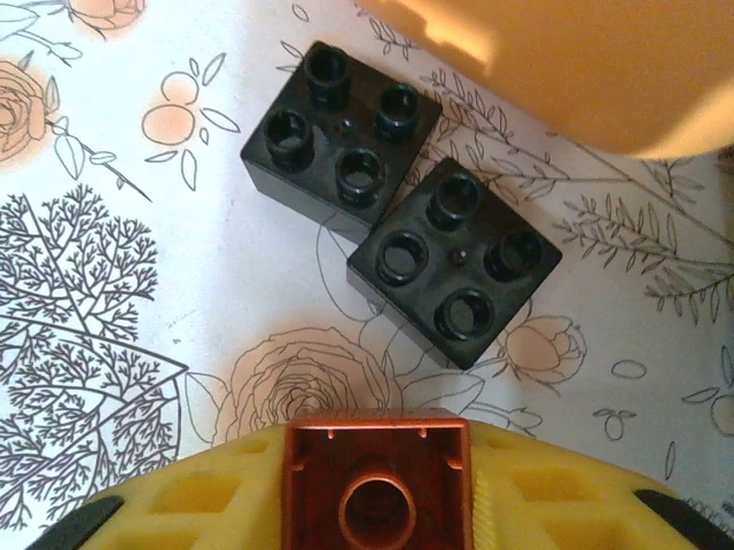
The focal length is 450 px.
**Question:** Edge to edge, how wide is the black lego at column 454, row 260, in inches? Leave out the unit.
**Answer:** 1.2

